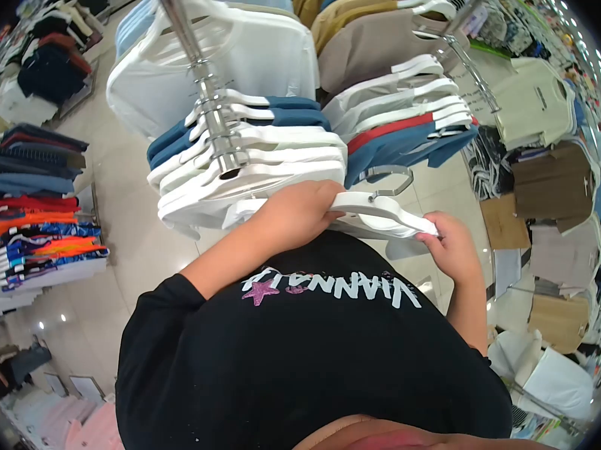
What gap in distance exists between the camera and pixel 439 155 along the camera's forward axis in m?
0.783

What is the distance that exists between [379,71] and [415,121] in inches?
9.25

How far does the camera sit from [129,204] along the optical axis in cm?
149.0

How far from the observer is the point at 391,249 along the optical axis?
62.0 centimetres

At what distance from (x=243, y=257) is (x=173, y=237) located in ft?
4.749

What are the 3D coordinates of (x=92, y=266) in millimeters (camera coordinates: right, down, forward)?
(-1382, 266, 1052)

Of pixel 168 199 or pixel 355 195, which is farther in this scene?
pixel 168 199

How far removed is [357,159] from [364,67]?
27.4 cm

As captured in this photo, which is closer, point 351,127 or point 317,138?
point 317,138

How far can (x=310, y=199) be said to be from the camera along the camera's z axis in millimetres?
307

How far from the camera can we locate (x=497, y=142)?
4.633 feet

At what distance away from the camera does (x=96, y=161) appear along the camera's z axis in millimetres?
1470

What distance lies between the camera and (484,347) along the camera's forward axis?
0.892 ft

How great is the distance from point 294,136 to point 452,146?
652 mm

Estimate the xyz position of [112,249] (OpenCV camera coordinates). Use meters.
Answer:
(-1.586, 0.193, 1.468)

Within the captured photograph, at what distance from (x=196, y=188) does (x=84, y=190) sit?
203.4 centimetres

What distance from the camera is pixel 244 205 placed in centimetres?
42.6

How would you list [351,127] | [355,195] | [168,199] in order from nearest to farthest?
[355,195], [168,199], [351,127]

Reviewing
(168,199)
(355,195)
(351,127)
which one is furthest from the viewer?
(351,127)

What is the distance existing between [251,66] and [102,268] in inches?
63.22

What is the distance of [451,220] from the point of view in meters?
0.320

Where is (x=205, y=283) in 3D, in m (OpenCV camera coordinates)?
(-0.136, 0.083, 0.303)
